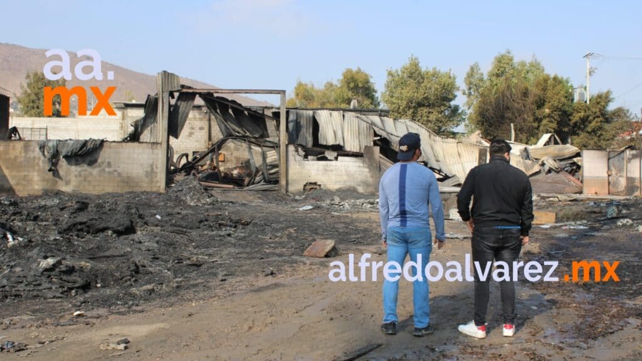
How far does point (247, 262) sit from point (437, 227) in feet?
15.5

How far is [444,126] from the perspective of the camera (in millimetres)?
46625

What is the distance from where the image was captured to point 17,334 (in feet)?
17.9

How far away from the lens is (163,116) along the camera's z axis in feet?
70.7

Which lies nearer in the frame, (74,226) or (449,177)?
(74,226)

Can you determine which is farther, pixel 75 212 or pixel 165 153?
pixel 165 153

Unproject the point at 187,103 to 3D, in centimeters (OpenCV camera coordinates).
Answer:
(-500, -287, 2230)

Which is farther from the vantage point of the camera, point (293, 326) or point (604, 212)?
point (604, 212)

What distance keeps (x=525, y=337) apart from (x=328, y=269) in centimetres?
390

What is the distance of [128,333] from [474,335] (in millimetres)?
3089

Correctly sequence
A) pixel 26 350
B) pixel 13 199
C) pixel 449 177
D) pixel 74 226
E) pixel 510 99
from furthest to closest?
pixel 510 99 > pixel 449 177 > pixel 13 199 > pixel 74 226 > pixel 26 350

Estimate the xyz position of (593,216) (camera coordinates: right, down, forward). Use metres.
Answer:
(6.96, 0.92, 15.24)

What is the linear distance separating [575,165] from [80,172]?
20.2m

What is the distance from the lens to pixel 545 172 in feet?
82.4

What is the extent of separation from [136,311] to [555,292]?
15.1ft

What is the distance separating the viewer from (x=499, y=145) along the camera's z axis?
527 centimetres

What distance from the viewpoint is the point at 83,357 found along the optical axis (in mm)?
4766

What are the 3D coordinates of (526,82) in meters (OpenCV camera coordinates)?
(16.34, -7.81, 47.47)

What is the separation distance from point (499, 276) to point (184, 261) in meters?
5.40

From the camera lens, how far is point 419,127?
26.5 metres

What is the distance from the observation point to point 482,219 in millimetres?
5180

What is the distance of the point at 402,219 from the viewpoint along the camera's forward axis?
17.1ft

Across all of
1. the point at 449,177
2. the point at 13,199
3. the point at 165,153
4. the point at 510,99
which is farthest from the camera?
the point at 510,99
